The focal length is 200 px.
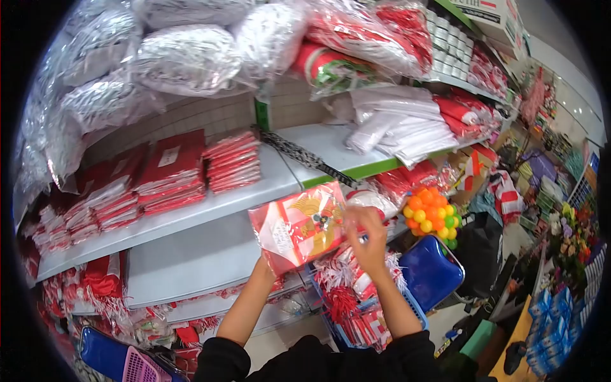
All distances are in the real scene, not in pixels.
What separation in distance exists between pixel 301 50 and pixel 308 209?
298 mm

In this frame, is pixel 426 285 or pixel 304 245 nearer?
pixel 304 245

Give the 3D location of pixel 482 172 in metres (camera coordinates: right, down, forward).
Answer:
(1.254, -0.147, 1.040)

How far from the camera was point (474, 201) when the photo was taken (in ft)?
5.726

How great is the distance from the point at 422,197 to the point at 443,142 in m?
0.275

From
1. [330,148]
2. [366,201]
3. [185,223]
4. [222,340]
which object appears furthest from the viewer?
[366,201]

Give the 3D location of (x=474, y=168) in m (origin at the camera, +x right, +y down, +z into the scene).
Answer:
(1.154, -0.170, 1.037)

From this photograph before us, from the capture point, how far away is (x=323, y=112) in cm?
79.4

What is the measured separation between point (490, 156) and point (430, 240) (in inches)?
60.93

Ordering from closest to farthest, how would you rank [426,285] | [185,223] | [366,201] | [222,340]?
[222,340]
[185,223]
[366,201]
[426,285]

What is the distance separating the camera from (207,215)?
1.426 ft

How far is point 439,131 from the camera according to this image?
0.737m

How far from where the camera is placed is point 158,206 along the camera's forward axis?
38.0cm

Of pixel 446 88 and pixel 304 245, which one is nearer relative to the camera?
pixel 304 245

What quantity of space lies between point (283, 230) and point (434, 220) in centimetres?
73.3

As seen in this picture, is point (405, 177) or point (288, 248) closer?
point (288, 248)

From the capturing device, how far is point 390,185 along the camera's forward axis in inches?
35.10

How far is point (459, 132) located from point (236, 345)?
3.872ft

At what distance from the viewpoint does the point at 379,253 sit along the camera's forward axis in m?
0.318

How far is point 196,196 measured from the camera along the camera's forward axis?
0.417 m

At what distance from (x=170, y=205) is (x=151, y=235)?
124mm

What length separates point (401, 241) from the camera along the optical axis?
4.692 ft

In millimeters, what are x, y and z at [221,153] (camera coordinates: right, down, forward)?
(-228, -98, 445)
